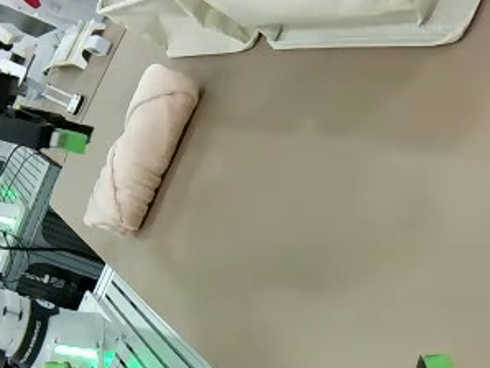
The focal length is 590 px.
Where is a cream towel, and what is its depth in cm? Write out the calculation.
Pixel: (163, 102)
Opposite edges: (109, 228), (177, 72)
Size in the image = √((177 - 109)² + (228 - 72)²) = 170 px
Actual size ≈ 20.9 cm
Depth = focal length · actual size / size in the image = 590 · 20.9 / 170 = 72.5 cm
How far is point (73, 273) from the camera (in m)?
2.245
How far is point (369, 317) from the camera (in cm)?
39.0
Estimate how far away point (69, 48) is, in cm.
218.8
